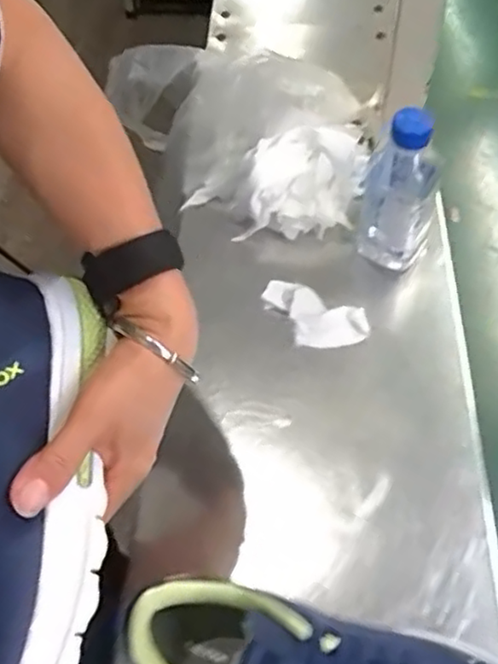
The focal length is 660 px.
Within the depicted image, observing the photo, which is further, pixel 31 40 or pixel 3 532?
pixel 31 40

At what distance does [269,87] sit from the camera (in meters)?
0.662

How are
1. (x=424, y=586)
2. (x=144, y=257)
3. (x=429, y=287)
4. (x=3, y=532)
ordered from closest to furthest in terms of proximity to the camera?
(x=3, y=532) → (x=144, y=257) → (x=424, y=586) → (x=429, y=287)

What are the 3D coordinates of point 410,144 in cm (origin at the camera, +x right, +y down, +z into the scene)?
(12.9, -15.0, 51.0)

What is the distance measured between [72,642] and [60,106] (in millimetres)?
265

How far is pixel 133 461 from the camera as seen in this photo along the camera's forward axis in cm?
35.0

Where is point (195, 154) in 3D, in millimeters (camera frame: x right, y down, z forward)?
(-59, -196, 709)

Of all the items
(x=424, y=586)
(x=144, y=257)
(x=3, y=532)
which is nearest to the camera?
(x=3, y=532)

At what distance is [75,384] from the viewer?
358 millimetres

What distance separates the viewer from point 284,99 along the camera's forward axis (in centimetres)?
65.2

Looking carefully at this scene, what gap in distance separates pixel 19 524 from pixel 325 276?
39.3 centimetres

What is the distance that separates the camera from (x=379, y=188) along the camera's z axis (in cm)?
55.7

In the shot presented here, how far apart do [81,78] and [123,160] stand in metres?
0.051

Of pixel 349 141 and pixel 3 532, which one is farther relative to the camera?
pixel 349 141

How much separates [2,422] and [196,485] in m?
0.411

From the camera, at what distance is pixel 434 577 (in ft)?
1.586

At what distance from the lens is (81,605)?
0.305 metres

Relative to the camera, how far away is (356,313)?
58.7cm

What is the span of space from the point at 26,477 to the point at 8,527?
0.89 inches

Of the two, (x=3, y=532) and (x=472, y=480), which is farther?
(x=472, y=480)

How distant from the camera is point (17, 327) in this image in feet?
1.164

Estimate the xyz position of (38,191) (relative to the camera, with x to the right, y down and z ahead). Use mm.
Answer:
(-117, -78, 361)

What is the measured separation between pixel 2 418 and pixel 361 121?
498mm
